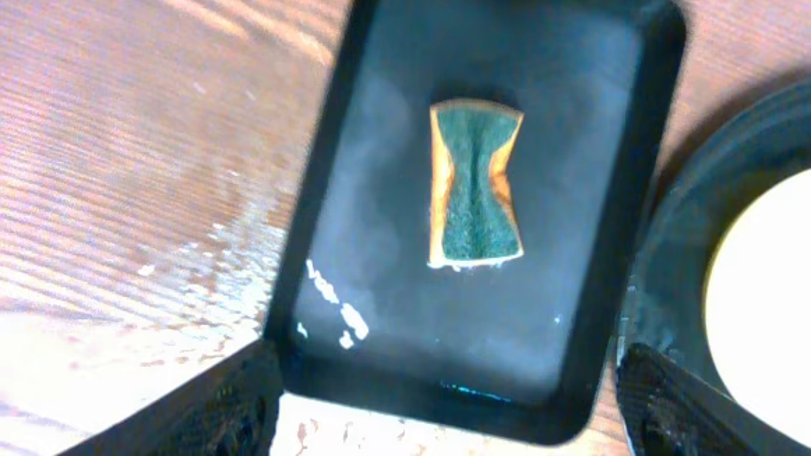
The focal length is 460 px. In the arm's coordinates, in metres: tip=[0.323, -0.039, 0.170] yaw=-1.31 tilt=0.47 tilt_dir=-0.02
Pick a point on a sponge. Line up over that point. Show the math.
Sponge: pixel (476, 239)
Going straight down, the gripper lands at: (406, 258)
Gap right in the picture ≈ 0.037 m
Gap up in the picture ≈ 0.015 m
Picture right, in the arm's axes = (cos(yaw), sin(yaw)) = (cos(-1.31), sin(-1.31)) = (0.258, -0.966)
Picture up, in the arm's axes = (-sin(yaw), cos(yaw)) = (0.966, 0.258)
Move = gap right × picture right + gap up × picture up = 0.037 × (0.258, -0.966) + 0.015 × (0.966, 0.258) = (0.024, -0.032) m
New position = tip + move = (0.323, -0.039) + (0.024, -0.032) = (0.347, -0.071) m
Distance to move = √(0.024² + (-0.032)²) = 0.040 m
Lined up to begin with (within 0.02 m)? 0.040 ≥ 0.02, so no
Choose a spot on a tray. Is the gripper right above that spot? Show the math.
Tray: pixel (466, 349)
Going straight down, the gripper lands at: (406, 258)
Gap right in the picture ≈ 0.039 m
Gap up in the picture ≈ -0.057 m
Picture right, in the arm's axes = (cos(yaw), sin(yaw)) = (cos(-1.31), sin(-1.31)) = (0.258, -0.966)
Picture up, in the arm's axes = (-sin(yaw), cos(yaw)) = (0.966, 0.258)
Move = gap right × picture right + gap up × picture up = 0.039 × (0.258, -0.966) + (-0.057) × (0.966, 0.258) = (-0.045, -0.052) m
New position = tip + move = (0.323, -0.039) + (-0.045, -0.052) = (0.278, -0.091) m
Distance to move = √((-0.045)² + (-0.052)²) = 0.069 m
Lined up (within 0.02 m)? 0.069 ≥ 0.02, so no
